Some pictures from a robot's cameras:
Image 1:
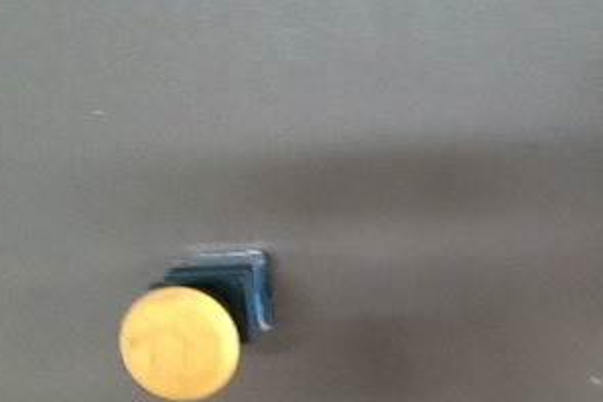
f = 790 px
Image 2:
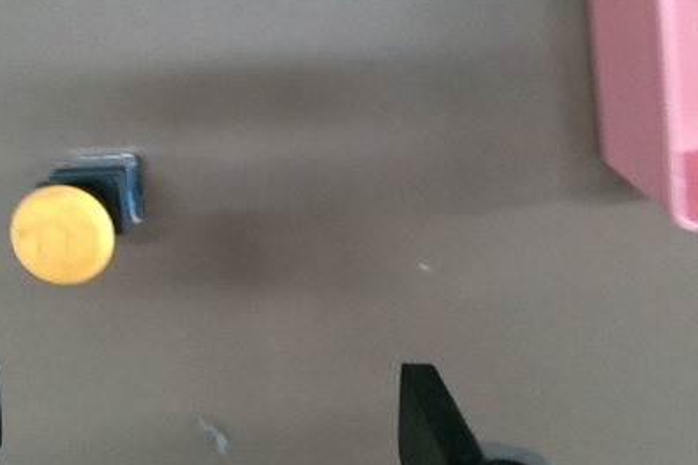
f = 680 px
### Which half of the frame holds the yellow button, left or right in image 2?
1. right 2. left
2

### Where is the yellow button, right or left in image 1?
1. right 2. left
2

